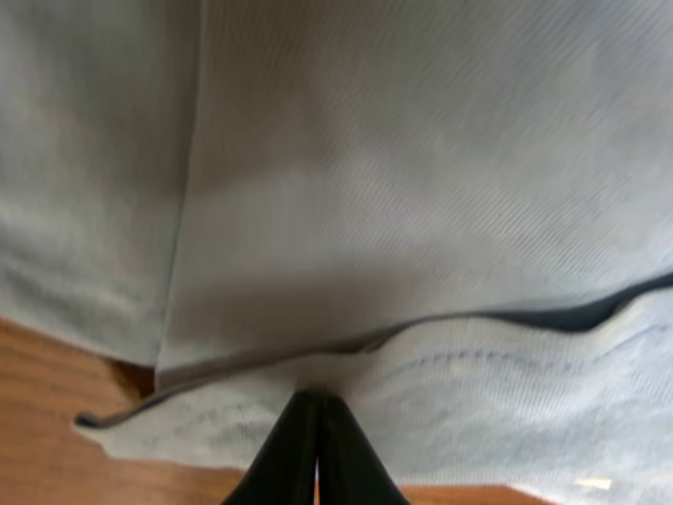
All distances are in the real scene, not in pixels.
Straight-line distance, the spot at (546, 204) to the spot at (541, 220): 0.003 m.
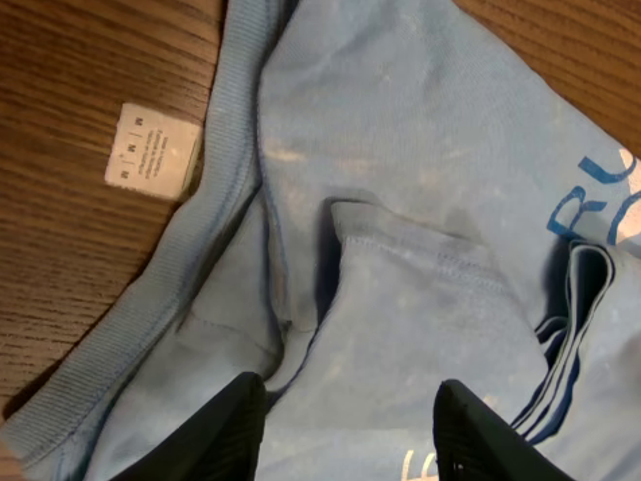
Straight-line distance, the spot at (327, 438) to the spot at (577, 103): 0.193 m.
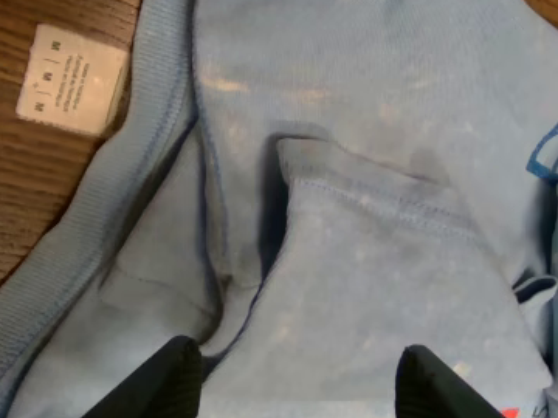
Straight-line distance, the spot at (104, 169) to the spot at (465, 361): 0.155 m.
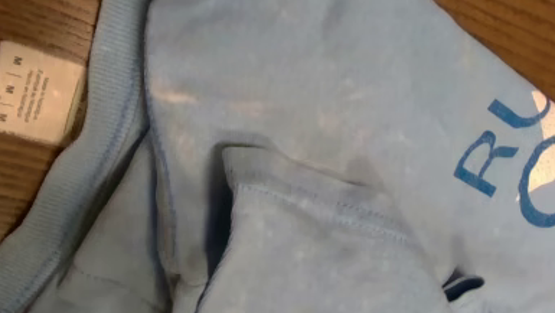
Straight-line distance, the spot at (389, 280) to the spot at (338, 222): 0.036 m.
